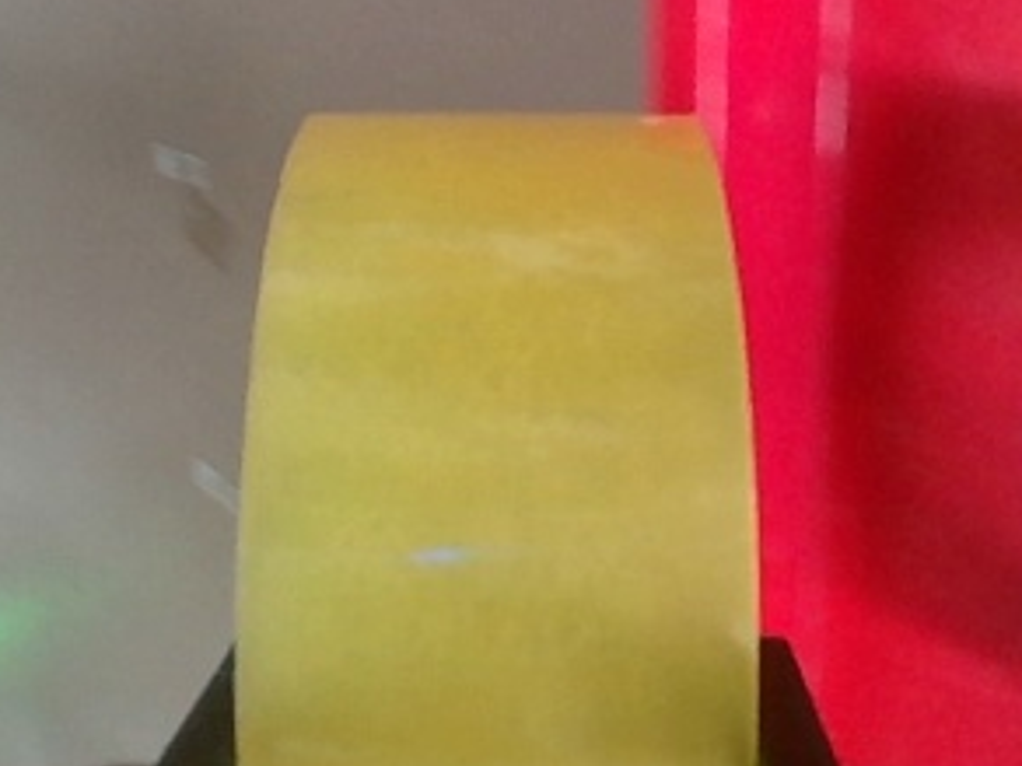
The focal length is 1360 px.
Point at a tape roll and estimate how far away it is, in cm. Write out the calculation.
Position in the image: (502, 435)
Edge pixels: (239, 566), (754, 566)
Size in the image = 754 - 239 = 515 px
Physical size ≈ 5.0 cm
Depth = focal length * physical size / size in the image = 1360 * 5.0 / 515 = 13.2 cm
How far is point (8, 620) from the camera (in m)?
0.776
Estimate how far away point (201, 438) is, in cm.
52.5
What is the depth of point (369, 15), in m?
0.377
